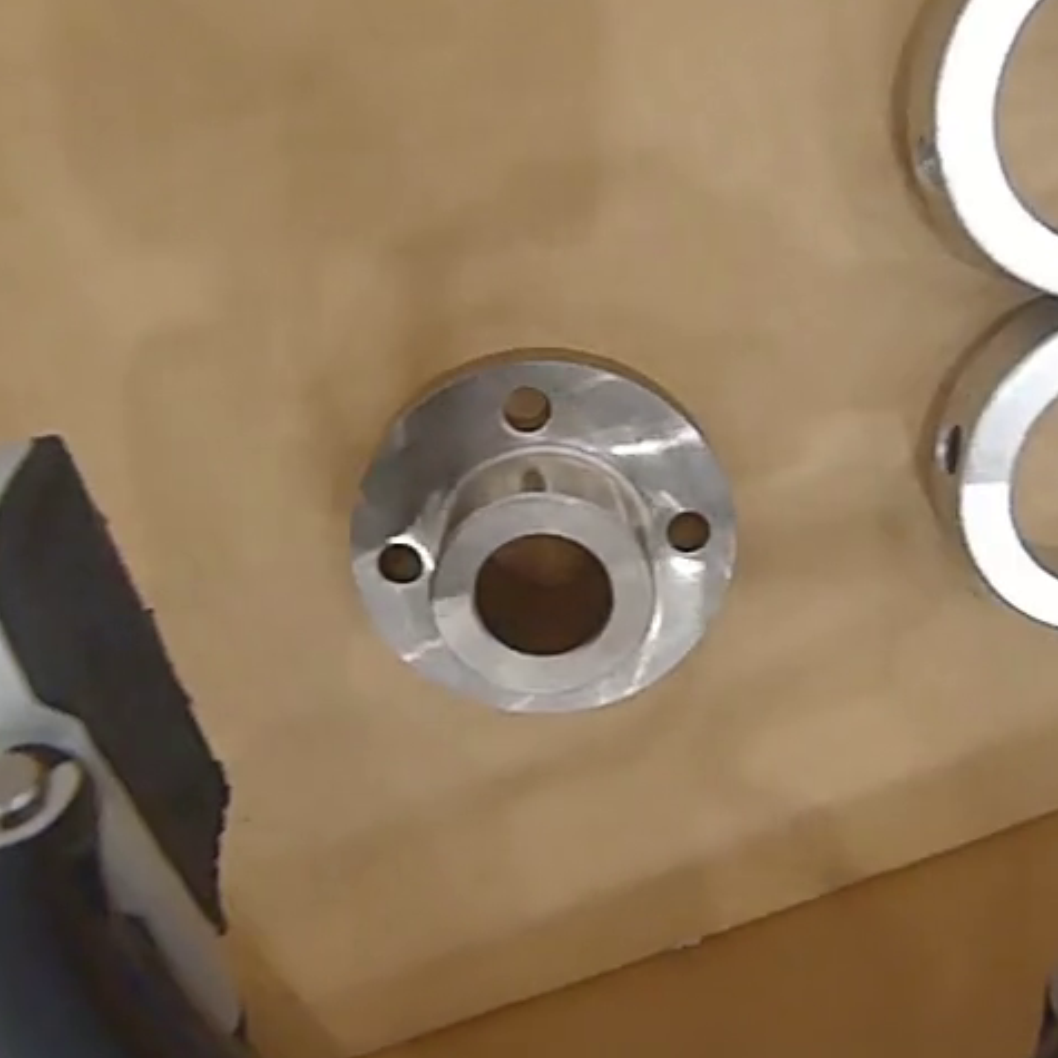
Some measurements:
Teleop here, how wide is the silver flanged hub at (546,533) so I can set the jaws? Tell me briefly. It's about 54 millimetres across.
